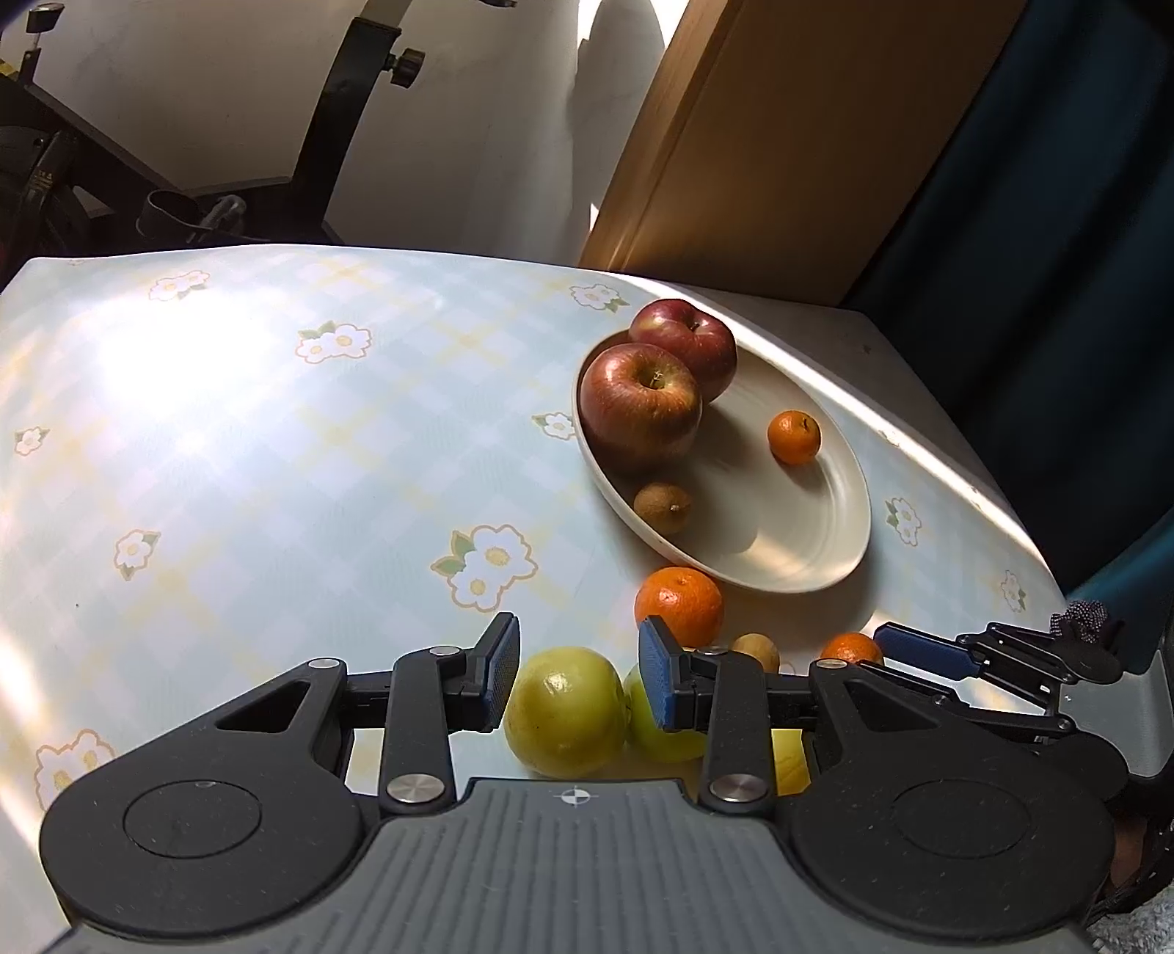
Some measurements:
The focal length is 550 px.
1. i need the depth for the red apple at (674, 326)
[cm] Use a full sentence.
From the lens, the red apple at (674, 326) is about 29.0 cm away.
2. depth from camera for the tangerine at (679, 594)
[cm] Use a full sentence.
Along the camera's viewing axis, the tangerine at (679, 594) is 21.8 cm out.
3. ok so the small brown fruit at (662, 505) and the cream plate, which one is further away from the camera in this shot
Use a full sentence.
Out of the small brown fruit at (662, 505) and the cream plate, the one further from the camera is the cream plate.
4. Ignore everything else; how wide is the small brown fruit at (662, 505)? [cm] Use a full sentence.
Measured across, the small brown fruit at (662, 505) comes to 2.7 cm.
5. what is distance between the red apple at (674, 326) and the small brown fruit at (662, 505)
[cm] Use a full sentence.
Between the red apple at (674, 326) and the small brown fruit at (662, 505), the distance is 10.7 cm.
